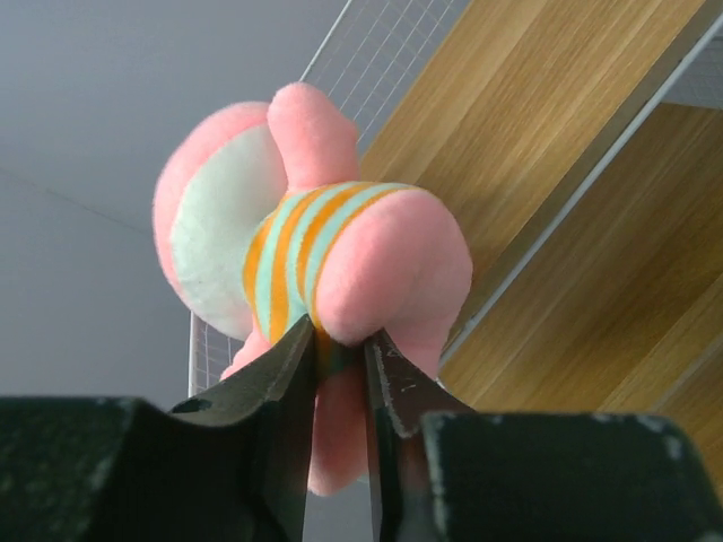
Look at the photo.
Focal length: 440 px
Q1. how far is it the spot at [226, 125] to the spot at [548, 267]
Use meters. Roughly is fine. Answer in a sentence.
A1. Taking depth into account, the spot at [226, 125] and the spot at [548, 267] are 0.29 m apart.

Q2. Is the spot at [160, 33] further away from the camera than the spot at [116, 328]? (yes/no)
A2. No.

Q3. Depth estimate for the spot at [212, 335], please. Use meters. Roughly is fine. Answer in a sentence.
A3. From the viewpoint of this photo, the spot at [212, 335] is 0.24 m away.

